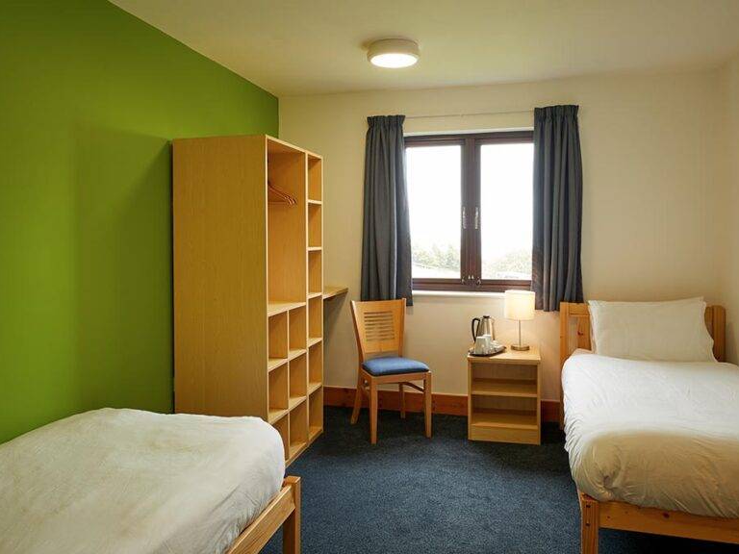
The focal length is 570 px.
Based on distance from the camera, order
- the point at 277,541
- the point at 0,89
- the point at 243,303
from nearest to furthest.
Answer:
the point at 0,89 < the point at 277,541 < the point at 243,303

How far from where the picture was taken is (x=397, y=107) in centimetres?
443

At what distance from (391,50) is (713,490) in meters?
2.67

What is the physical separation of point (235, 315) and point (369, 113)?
2143mm

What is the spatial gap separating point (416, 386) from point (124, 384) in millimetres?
2086

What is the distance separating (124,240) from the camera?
2875mm

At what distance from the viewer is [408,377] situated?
3.92 m

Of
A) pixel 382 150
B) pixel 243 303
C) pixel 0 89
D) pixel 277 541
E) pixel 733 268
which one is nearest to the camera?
pixel 0 89

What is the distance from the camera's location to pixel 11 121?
87.4 inches

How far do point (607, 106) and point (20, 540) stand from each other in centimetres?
413

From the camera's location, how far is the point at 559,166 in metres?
4.09

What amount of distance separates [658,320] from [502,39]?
202cm

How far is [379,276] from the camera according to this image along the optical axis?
444 cm

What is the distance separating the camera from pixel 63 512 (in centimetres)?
160

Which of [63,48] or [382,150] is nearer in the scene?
[63,48]

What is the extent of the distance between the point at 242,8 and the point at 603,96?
8.56 ft

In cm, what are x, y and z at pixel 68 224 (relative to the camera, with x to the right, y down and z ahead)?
(-133, -23, 252)

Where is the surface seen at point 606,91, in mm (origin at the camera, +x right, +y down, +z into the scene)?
(1683, -1314, 4068)

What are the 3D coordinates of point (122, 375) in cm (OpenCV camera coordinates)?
(-124, 50, 287)

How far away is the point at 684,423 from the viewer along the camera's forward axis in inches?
90.3

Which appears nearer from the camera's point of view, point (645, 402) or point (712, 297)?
point (645, 402)

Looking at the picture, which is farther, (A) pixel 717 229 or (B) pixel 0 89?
(A) pixel 717 229

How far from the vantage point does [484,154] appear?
4429mm
